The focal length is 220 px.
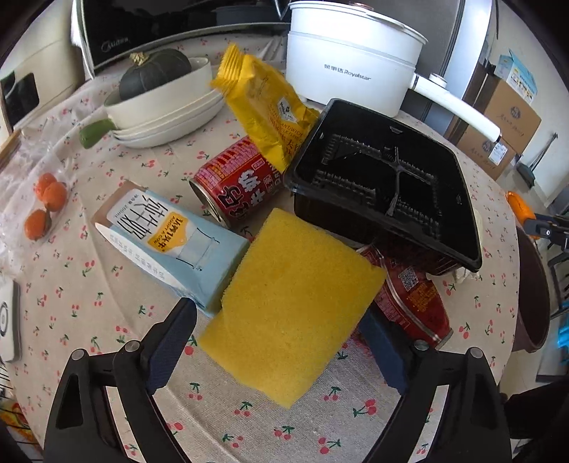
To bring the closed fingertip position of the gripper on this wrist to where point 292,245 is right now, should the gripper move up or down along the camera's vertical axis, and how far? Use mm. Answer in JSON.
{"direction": "up", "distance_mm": 32}

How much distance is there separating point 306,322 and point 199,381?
8.3cm

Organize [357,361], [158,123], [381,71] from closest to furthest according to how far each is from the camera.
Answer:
1. [357,361]
2. [158,123]
3. [381,71]

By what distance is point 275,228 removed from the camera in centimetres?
10.5

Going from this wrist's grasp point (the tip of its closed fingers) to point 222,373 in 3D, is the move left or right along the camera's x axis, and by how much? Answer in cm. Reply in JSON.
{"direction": "left", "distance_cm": 3.4}

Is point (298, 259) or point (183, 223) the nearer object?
point (298, 259)

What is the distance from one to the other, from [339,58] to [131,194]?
29.4 centimetres

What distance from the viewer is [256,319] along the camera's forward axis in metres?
0.097

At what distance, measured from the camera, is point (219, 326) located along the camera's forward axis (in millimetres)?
103

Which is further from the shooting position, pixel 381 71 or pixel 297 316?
pixel 381 71

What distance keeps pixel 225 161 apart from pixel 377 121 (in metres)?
0.120

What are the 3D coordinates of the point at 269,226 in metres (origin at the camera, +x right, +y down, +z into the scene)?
(-0.004, -0.007, 0.106)

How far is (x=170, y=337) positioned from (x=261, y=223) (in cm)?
11.4

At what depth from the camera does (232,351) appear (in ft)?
0.321

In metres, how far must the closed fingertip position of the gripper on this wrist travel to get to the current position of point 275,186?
0.080

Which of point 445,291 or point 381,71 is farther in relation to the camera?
point 381,71

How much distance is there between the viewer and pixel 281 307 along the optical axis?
0.095 metres

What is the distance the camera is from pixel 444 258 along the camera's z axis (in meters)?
0.090

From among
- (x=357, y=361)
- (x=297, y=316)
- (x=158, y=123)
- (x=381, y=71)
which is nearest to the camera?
(x=297, y=316)

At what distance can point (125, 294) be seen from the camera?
0.436 ft

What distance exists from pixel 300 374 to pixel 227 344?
0.039m

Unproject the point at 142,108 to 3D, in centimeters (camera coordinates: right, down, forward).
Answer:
(-14.6, -14.2, 16.9)

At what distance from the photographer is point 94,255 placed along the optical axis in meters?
0.145

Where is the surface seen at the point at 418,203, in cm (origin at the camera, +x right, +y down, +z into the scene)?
(9.6, -2.5, 12.5)

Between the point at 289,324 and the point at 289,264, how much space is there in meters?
0.027

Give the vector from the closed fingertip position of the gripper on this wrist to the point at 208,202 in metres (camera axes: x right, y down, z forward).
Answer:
(-0.047, -0.061, 0.013)

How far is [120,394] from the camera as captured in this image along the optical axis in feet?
0.135
